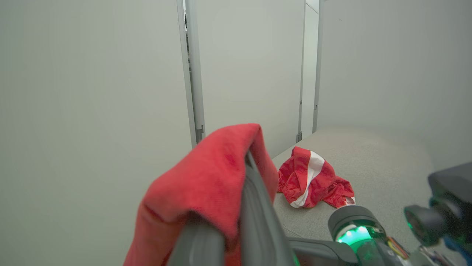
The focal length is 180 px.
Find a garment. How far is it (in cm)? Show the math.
Location: (310, 184)
Edge pixels: (295, 207), (332, 167)
Apparent size = sqrt((332 - 295)^2 + (207 - 167)^2) = 54 px
Real size: about 13.5 cm
Depth = focal length * real size / apparent size = 180 * 13.5 / 54 = 45.0 cm
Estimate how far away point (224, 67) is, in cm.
79.9
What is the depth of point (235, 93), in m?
0.882
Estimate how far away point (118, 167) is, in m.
0.535
